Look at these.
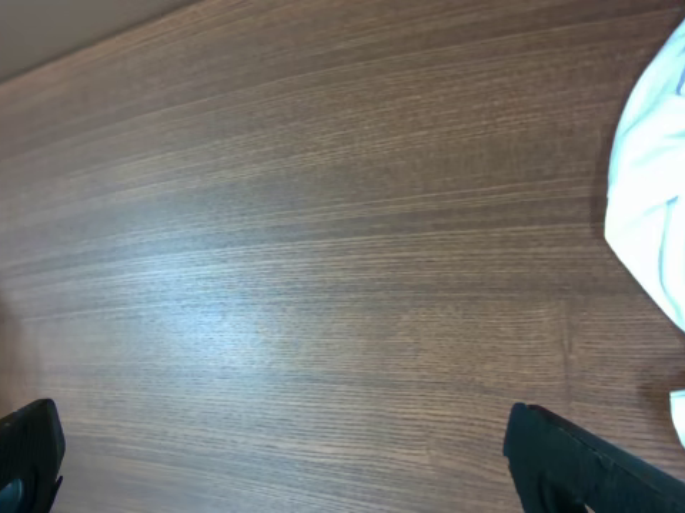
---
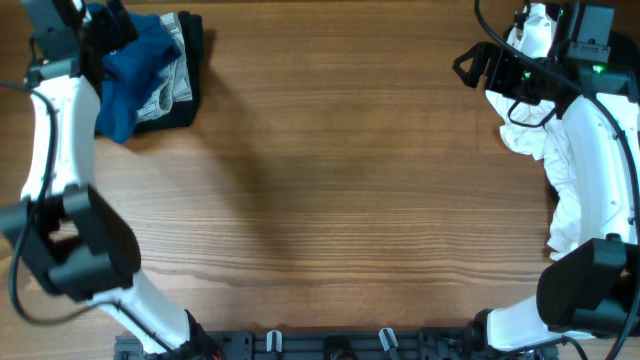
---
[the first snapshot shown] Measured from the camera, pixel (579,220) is 11.0 inches away.
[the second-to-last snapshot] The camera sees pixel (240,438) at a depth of 13.0 inches.
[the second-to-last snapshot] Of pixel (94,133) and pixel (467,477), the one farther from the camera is pixel (94,133).
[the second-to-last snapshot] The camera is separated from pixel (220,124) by 14.8 inches.
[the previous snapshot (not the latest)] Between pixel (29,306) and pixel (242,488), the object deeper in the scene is pixel (29,306).
